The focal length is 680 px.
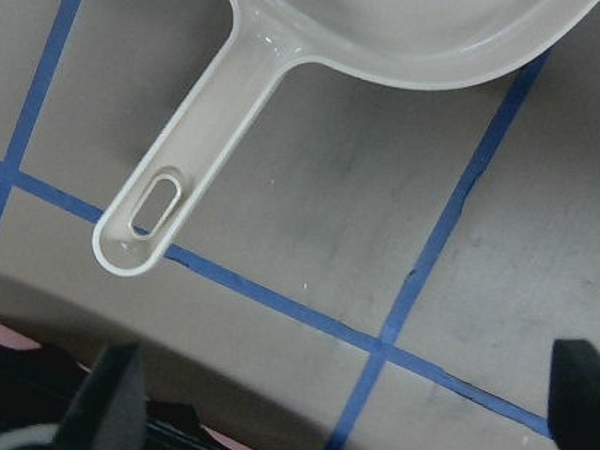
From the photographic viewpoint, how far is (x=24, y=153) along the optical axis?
0.39 m

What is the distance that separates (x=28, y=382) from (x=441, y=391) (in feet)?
0.76

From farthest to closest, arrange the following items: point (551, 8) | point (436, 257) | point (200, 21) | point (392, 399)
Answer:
point (392, 399) → point (436, 257) → point (200, 21) → point (551, 8)

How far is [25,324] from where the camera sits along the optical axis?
417mm

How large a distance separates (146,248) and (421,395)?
198 mm

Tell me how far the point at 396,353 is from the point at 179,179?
7.00 inches

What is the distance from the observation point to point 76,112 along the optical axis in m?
0.38

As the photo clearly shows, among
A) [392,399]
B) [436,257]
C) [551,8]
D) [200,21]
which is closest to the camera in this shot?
[551,8]

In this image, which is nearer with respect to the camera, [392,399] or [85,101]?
[85,101]

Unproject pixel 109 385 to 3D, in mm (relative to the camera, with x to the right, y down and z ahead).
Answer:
(-34, 29, 123)

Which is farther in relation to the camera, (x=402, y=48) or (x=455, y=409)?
(x=455, y=409)

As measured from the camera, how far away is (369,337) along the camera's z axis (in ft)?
1.32

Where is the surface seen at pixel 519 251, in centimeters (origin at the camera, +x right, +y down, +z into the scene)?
(12.2, 1.5, 38.3)

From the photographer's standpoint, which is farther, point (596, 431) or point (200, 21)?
point (200, 21)

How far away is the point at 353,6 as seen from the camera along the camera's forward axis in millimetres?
351

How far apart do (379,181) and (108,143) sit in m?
0.15

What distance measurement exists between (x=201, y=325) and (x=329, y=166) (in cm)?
12.3

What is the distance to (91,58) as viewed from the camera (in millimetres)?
372

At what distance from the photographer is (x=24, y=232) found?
40.2 cm

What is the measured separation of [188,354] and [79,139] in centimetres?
14.3

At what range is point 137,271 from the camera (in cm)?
29.5

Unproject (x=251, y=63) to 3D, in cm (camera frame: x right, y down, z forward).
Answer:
(-2.2, -7.2, 30.1)

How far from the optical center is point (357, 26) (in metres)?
0.35
